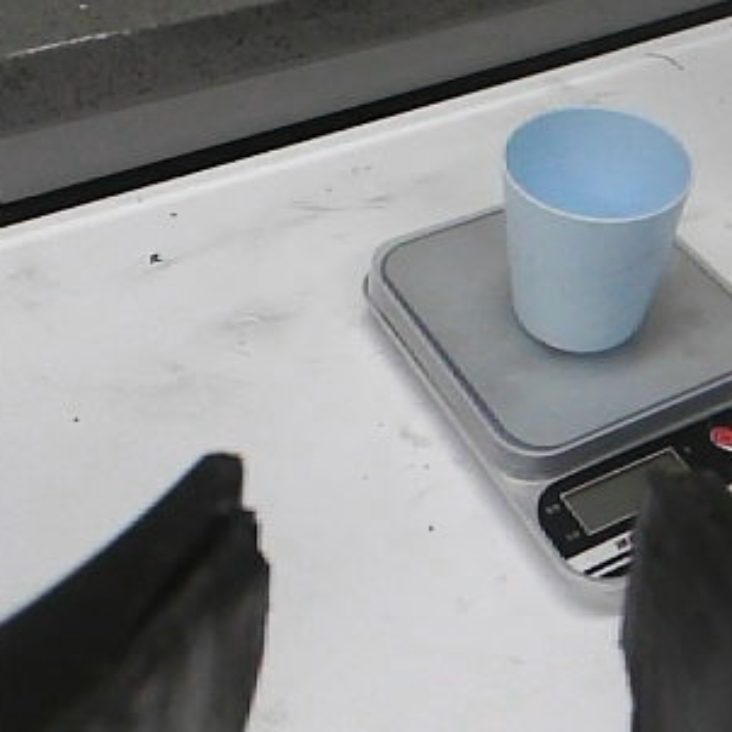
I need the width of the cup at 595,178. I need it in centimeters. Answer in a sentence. To grasp the cup at 595,178, the gripper must open about 6.6 centimeters.
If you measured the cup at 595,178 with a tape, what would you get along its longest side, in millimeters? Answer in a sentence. The true length of the cup at 595,178, not its pixel size, is 100 millimeters.
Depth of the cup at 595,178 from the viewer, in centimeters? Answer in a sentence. Along the camera's viewing axis, the cup at 595,178 is 50.7 centimeters out.
